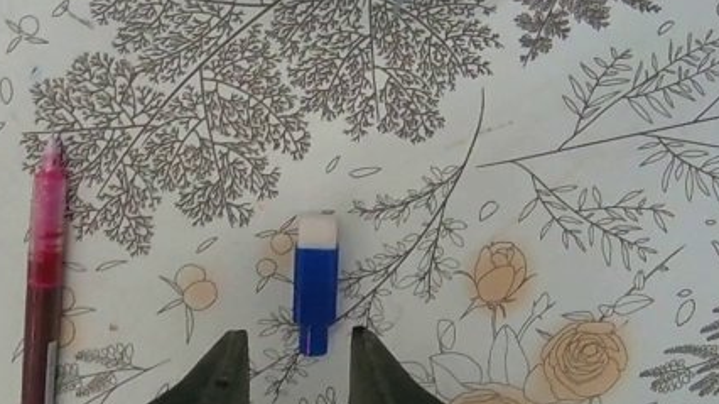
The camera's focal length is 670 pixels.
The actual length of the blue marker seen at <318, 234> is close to 4.2 centimetres.
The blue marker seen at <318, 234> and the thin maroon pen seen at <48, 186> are 8.0 centimetres apart.
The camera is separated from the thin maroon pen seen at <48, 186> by 19.3 centimetres.
